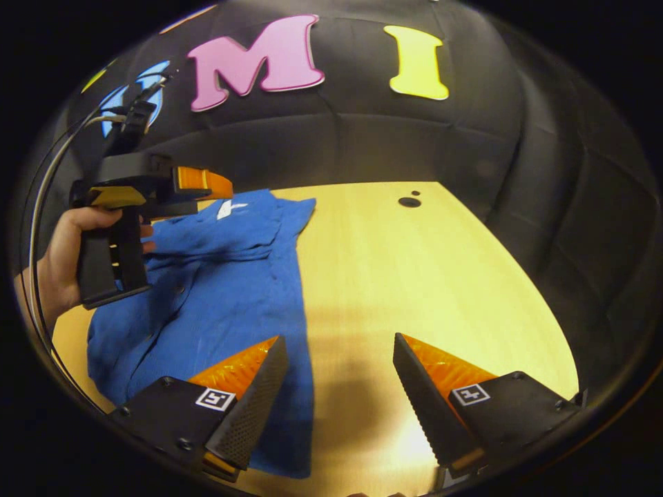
I'd like the distance from the camera to pixel (232, 205). (Unit: cm)

About 54.6 cm.

How far would I have to move to get from pixel (355, 195) to pixel (254, 398) in a straight line? (Unit: cm)

About 52.6 cm.

How far do you reckon pixel (420, 342) is from pixel (372, 212)? (Unit: cm)

About 37.5 cm.

